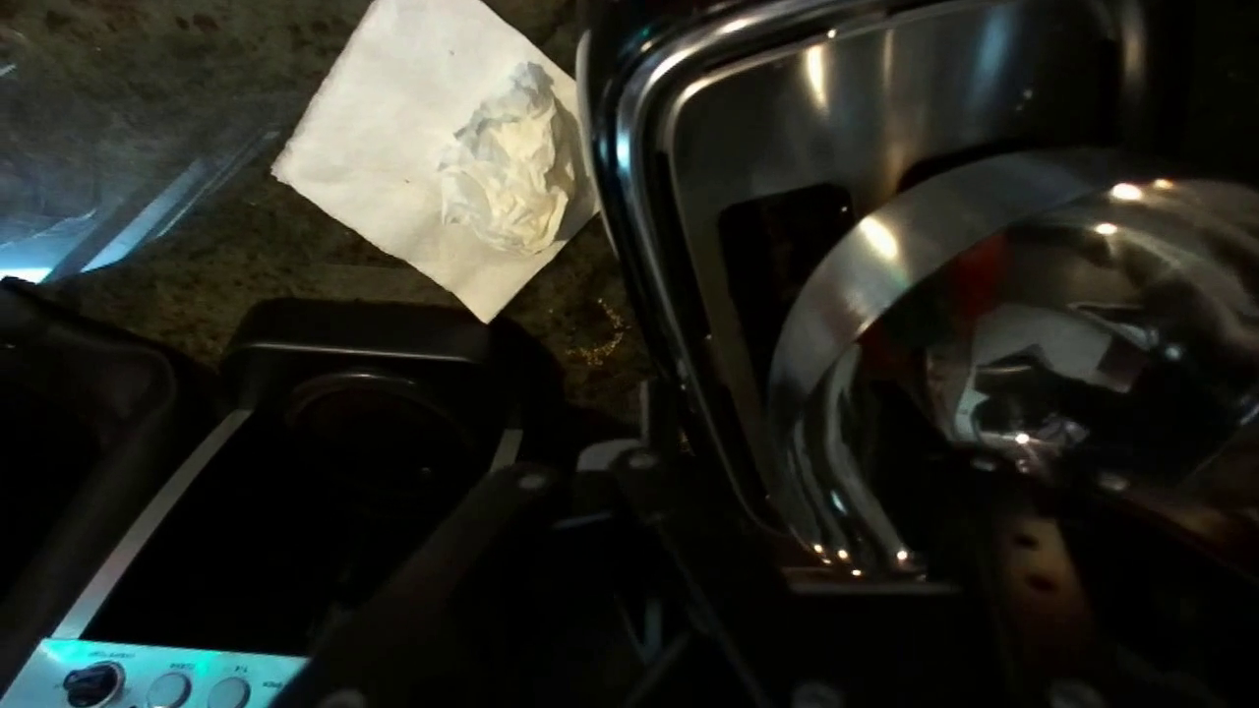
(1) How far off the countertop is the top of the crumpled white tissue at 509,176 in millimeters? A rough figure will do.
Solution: 36 millimetres.
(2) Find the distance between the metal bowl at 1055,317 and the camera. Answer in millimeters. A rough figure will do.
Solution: 179 millimetres.
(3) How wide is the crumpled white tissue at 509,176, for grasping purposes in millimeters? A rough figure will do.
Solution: 65 millimetres.
